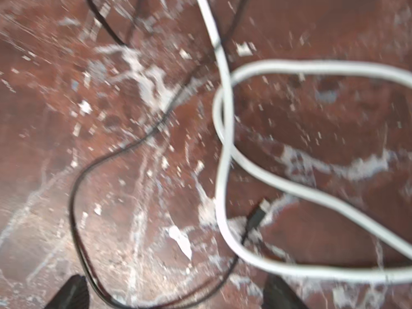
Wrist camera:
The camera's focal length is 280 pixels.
**Question:** Is the gripper currently to the right of the plug at (256,216), so that it must move left?
**Answer:** No.

**Question:** What is the projected distance from the fingertips to the plug at (256,216) along the approach direction? Answer in inches.
**Answer:** Around 4.3 inches forward.

